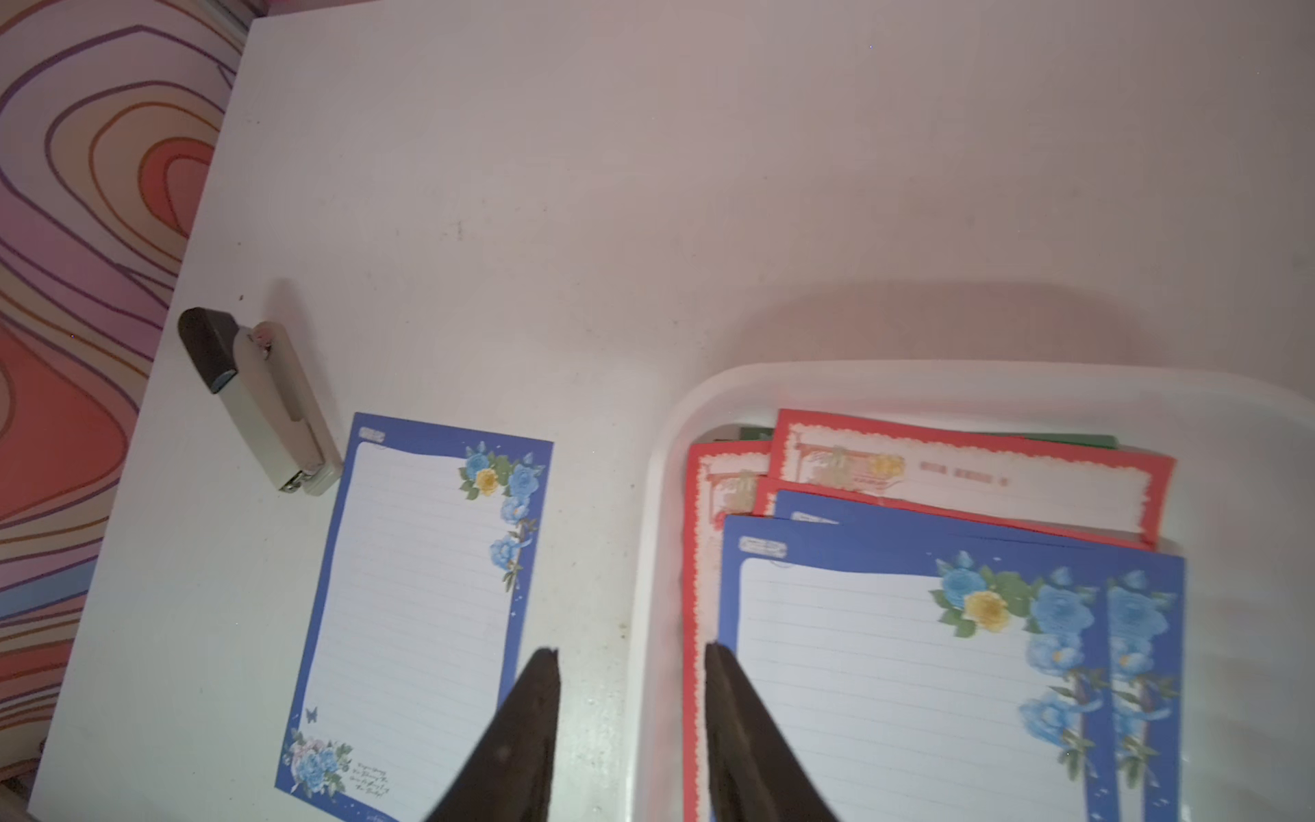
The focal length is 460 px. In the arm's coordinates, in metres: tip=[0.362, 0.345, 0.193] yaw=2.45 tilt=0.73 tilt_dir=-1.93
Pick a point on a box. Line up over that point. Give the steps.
Box: pixel (659, 498)
Going straight down, the gripper lands at: (723, 576)
Offset right in the image ~ -0.028 m
Offset up in the image ~ 0.039 m
Image right, in the arm's axes = (cos(yaw), sin(yaw)) = (cos(2.45), sin(2.45)) = (-0.770, 0.638)
Image up, in the arm's axes = (-sin(yaw), cos(yaw)) = (-0.638, -0.770)
Move = offset right * image right + offset up * image up = -0.028 * (-0.770, 0.638) + 0.039 * (-0.638, -0.770) = (-0.003, -0.048) m
Goal = tip + move = (0.362, 0.345) + (-0.003, -0.048) = (0.359, 0.297) m
Distance to move = sqrt((-0.003)**2 + (-0.048)**2) = 0.048 m
Lined up before moving (within 0.02 m)? 0.048 >= 0.02, so no
